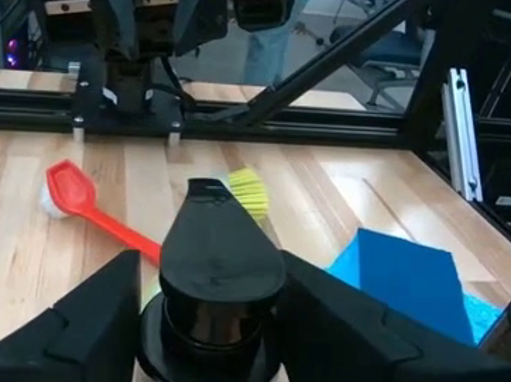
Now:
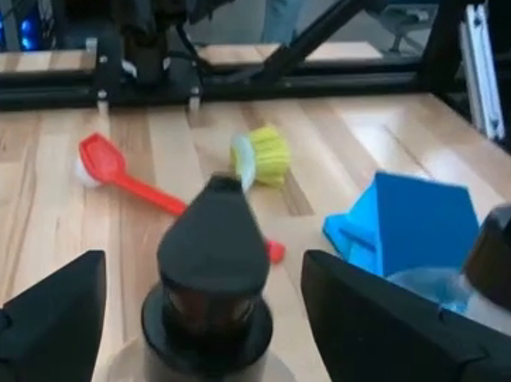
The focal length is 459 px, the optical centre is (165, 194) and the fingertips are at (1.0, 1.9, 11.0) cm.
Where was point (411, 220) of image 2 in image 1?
[395, 282]
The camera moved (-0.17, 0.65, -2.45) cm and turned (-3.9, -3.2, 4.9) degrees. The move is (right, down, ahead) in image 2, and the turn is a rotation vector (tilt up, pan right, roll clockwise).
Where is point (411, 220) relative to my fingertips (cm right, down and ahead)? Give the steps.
Same point in image 1: (395, 282)
Lens distortion: small
Without the rotation = (395, 282) rotated by (3.9, 3.2, -4.9) degrees = (431, 231)
Disparity in x = 431 - 411 = 20 px
Pixels from centre = 431 - 165 = 266 px
Depth = (focal length × move right - pixels from centre × move ahead) / disparity = (459 × (-0.17) - 266 × (-2.45)) / 20 = (-78.03 - (-651.7)) / 20 = 573.67 / 20 = 28.7 cm
Right of the camera = (x - centre x) × depth / focal length = (411 - 165) × 28.7 / 459 = 15.4 cm
Down from the camera = (y - centre y) × depth / focal length = (220 - 194) × 28.7 / 459 = 1.6 cm
From the fingertips = (right, down, depth) - fingertips = (15.4, 1.6, 28.7) - (1.0, 1.9, 11.0) = (14.4, -0.3, 17.7) cm
Would the fingertips close on that exact spot? no
